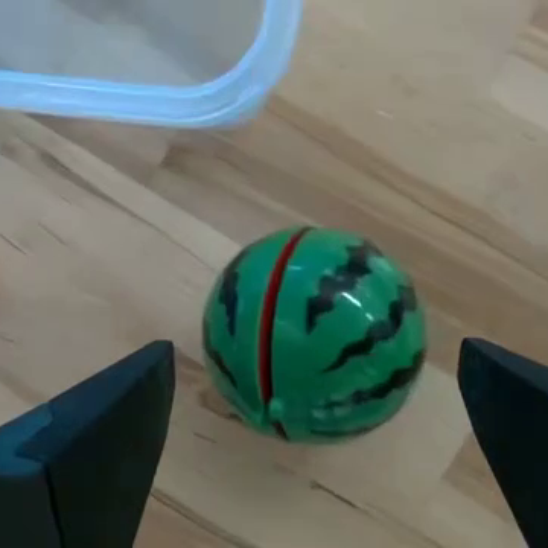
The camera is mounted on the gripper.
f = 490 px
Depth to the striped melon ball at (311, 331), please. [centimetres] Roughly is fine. 12
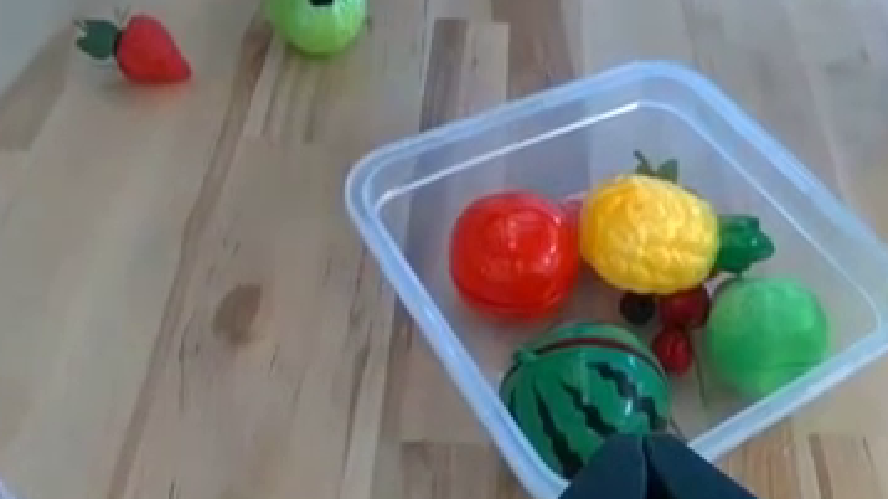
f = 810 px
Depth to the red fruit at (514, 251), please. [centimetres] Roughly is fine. 34
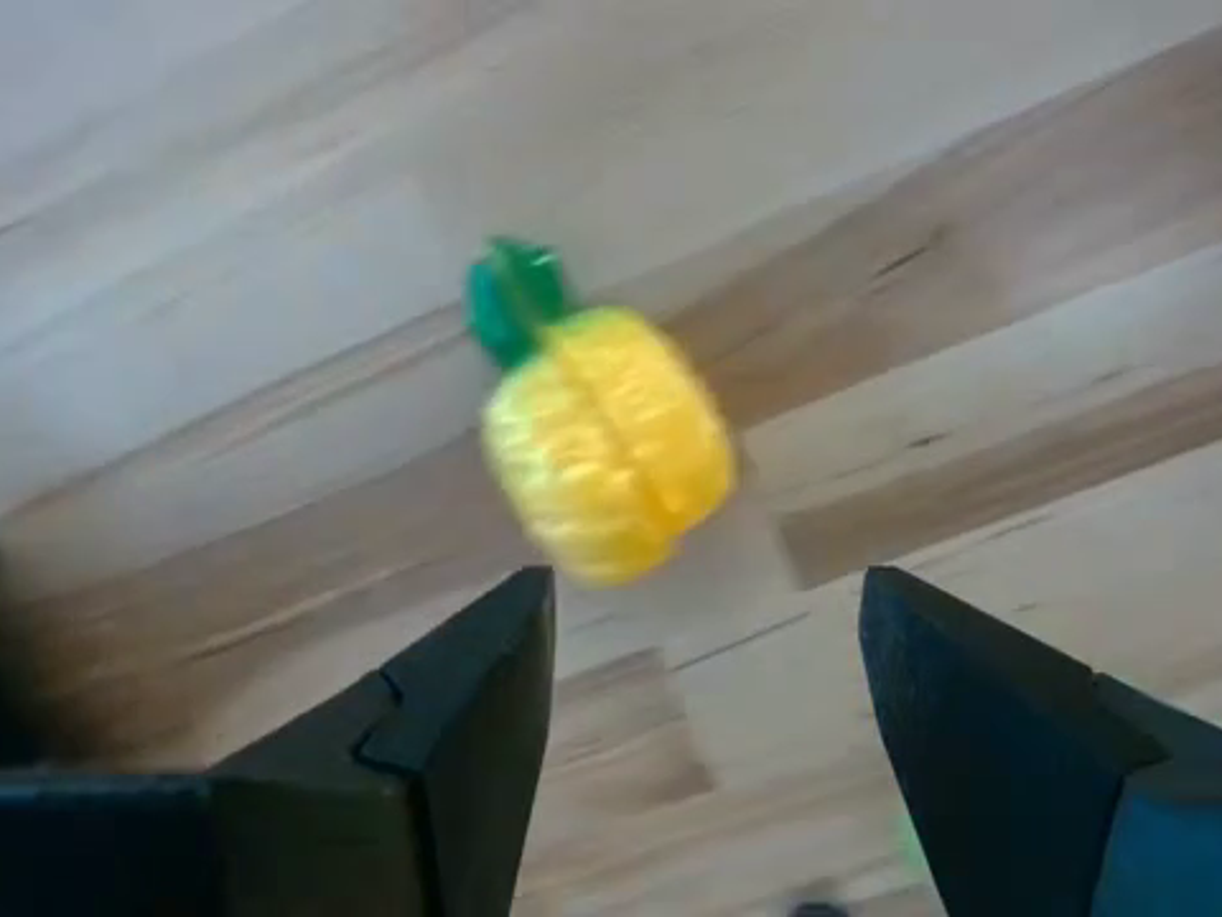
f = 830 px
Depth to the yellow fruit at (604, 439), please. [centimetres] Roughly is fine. 16
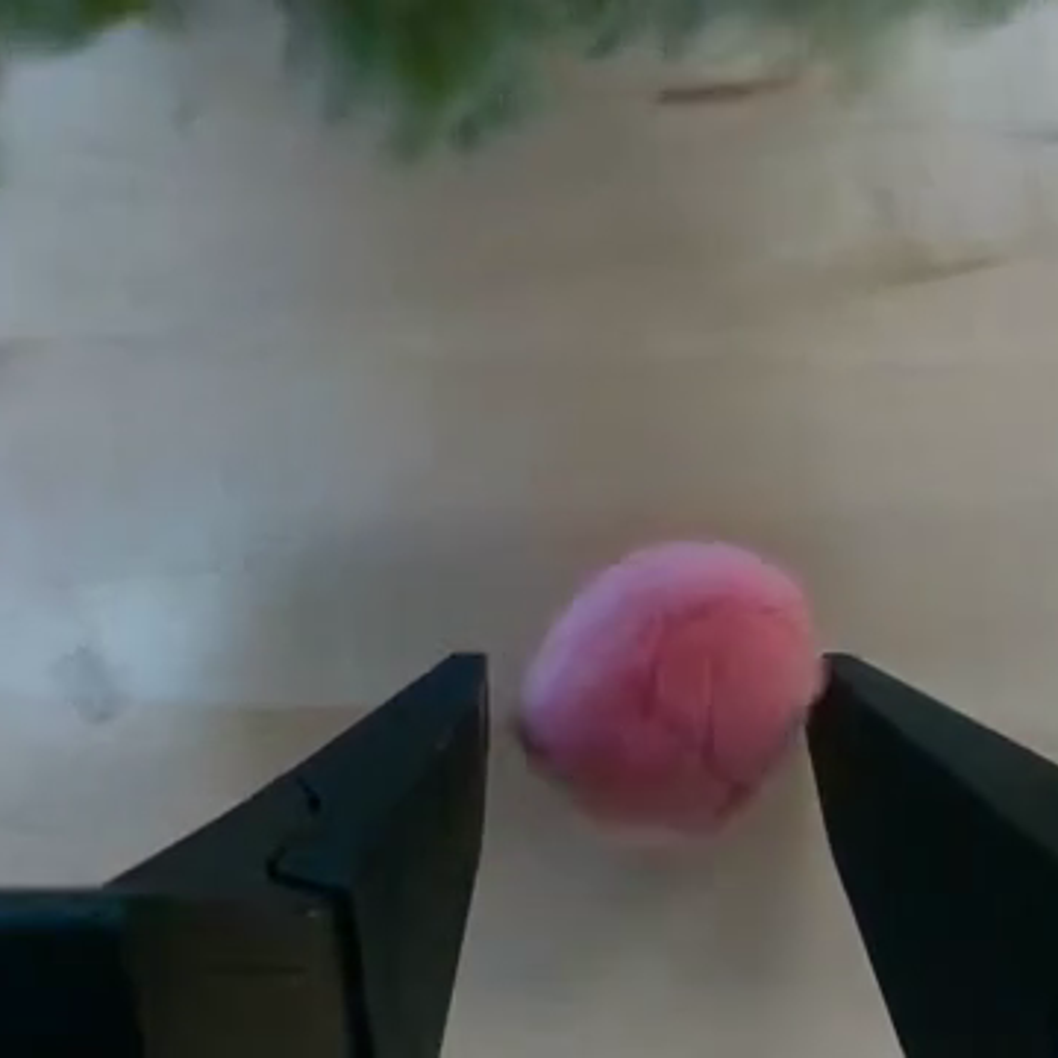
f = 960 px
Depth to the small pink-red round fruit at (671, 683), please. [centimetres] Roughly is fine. 10
